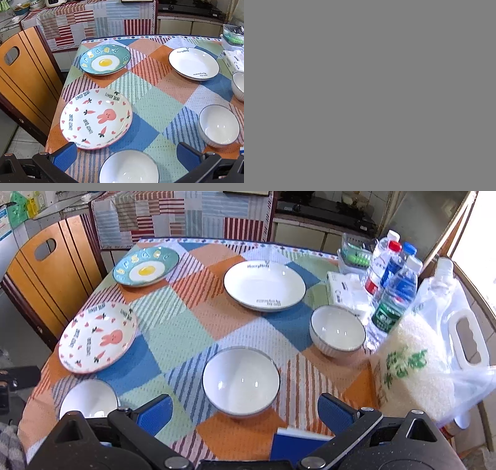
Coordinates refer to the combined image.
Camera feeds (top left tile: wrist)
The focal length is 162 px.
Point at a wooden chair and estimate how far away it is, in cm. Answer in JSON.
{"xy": [22, 80], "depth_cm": 56.3}
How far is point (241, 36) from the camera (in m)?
0.552
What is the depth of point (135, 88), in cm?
53.2
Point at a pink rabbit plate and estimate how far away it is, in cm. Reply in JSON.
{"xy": [95, 118], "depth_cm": 45.8}
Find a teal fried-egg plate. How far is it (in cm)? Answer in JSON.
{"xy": [105, 60], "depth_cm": 63.4}
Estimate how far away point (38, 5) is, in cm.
135.9
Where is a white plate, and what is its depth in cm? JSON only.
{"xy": [193, 64], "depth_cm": 58.9}
